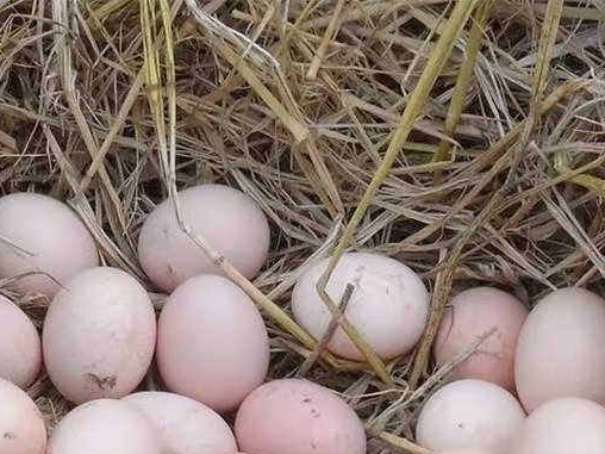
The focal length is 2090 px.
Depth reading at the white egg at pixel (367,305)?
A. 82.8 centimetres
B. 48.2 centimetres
A
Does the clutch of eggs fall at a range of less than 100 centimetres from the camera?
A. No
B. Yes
B
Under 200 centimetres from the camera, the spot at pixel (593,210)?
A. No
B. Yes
B
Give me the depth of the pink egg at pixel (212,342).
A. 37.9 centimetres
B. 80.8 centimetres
B
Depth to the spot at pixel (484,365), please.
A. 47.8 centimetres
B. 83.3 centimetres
B
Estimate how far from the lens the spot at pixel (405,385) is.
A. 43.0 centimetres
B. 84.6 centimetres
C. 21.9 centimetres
B
